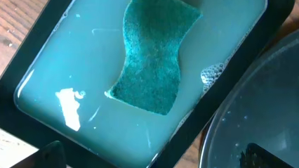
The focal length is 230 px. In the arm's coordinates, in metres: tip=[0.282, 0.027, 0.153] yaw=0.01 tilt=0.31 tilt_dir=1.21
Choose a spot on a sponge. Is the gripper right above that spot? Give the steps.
Sponge: pixel (152, 53)
Going straight down, the gripper lands at: (136, 88)
Error right in the picture ≈ 0.015 m
Error up in the picture ≈ 0.033 m
Picture right, in the arm's axes = (cos(yaw), sin(yaw)) = (cos(0.01), sin(0.01)) = (1.000, 0.010)
Picture up, in the arm's axes = (-sin(yaw), cos(yaw)) = (-0.010, 1.000)
Move = error right × picture right + error up × picture up = 0.015 × (1.000, 0.010) + 0.033 × (-0.010, 1.000) = (0.015, 0.033) m
Goal = tip + move = (0.282, 0.027) + (0.015, 0.033) = (0.297, 0.060) m
Distance to move = √(0.015² + 0.033²) = 0.036 m
Lined up (within 0.02 m)? 0.036 ≥ 0.02, so no
